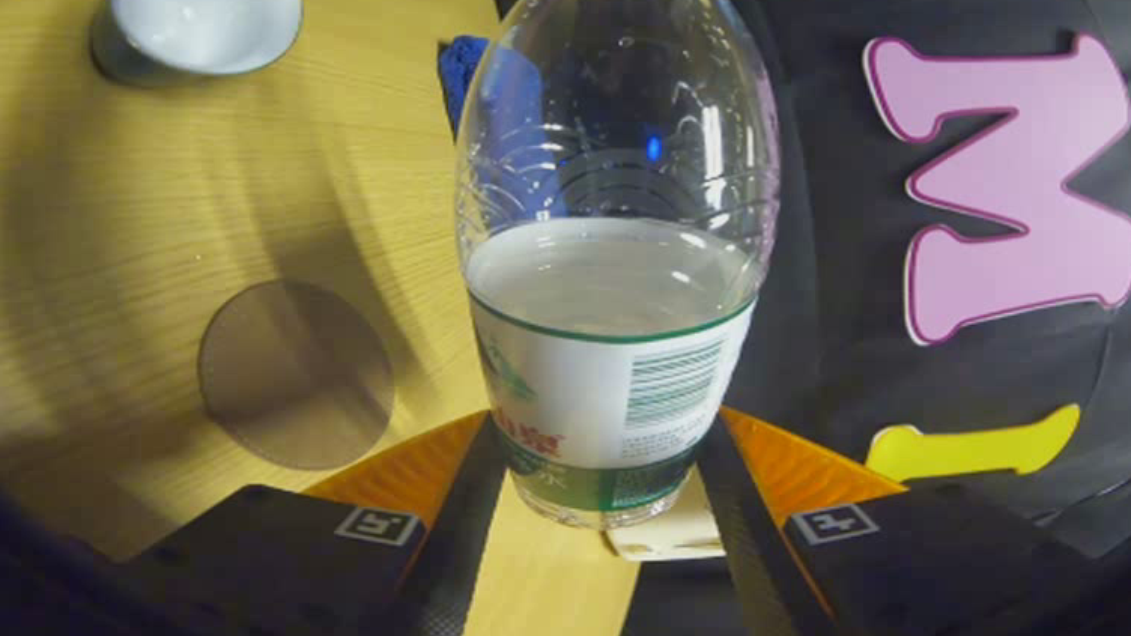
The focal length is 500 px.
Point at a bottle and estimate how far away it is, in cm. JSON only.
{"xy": [615, 122], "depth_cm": 7.7}
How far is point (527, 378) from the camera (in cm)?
10.3
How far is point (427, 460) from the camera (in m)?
0.11
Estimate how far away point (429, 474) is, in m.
0.11
